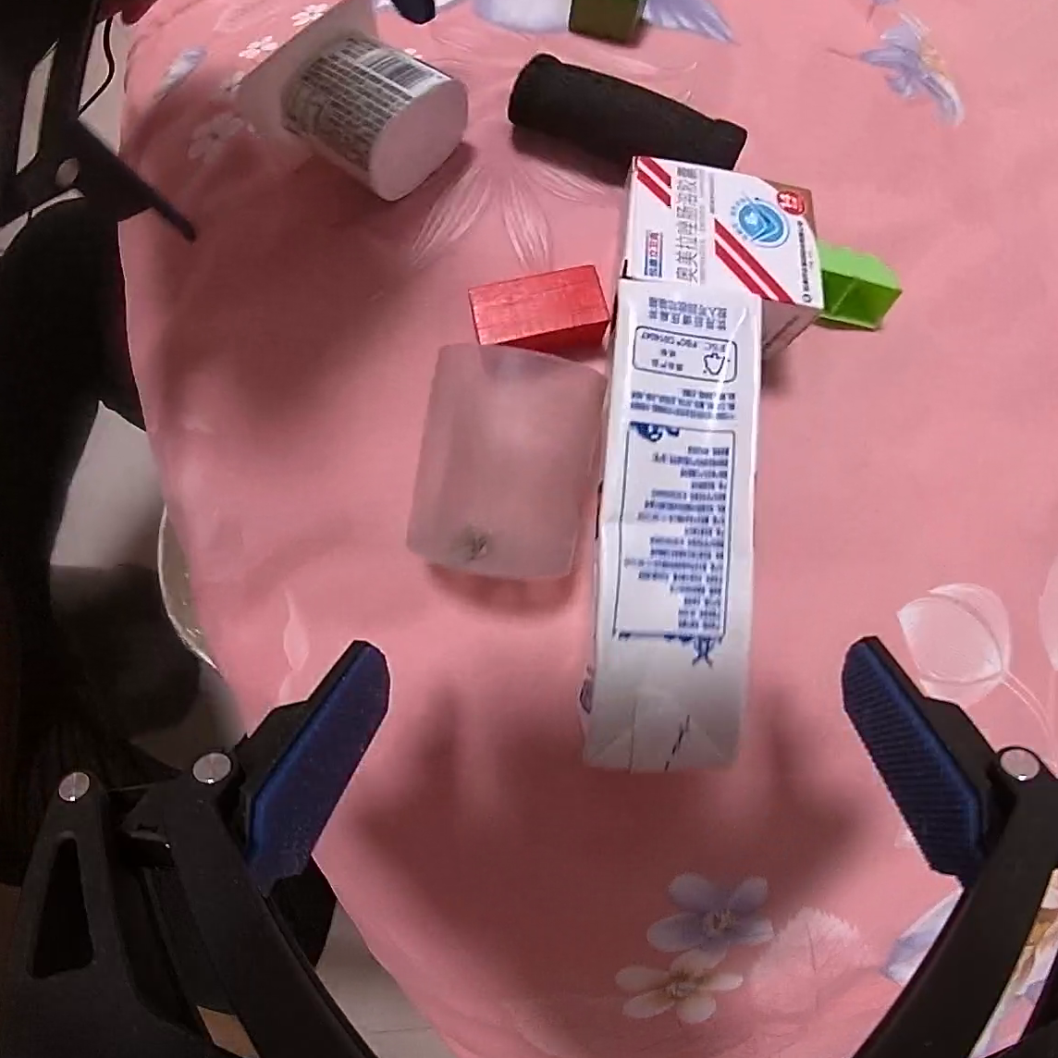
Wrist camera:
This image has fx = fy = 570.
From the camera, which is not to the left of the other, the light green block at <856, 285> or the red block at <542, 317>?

The light green block

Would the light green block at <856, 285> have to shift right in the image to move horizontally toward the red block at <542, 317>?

No

